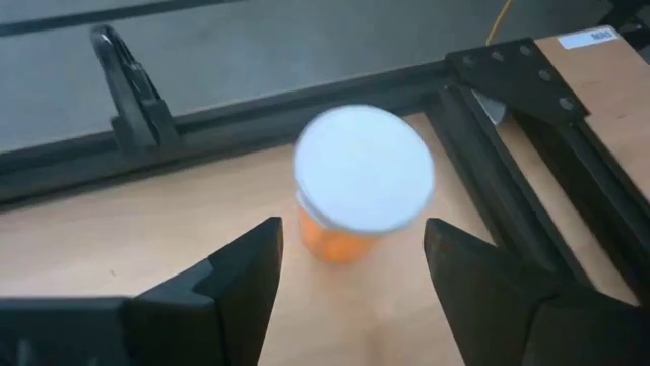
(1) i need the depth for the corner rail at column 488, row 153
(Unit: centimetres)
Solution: About 16.9 cm
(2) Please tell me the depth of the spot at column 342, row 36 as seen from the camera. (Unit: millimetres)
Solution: About 1417 mm
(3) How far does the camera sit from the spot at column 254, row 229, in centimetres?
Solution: About 9.5 cm
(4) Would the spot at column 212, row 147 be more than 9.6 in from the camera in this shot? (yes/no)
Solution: No
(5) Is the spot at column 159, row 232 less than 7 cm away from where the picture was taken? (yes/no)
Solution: No
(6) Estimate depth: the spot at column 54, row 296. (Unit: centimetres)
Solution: About 14.6 cm
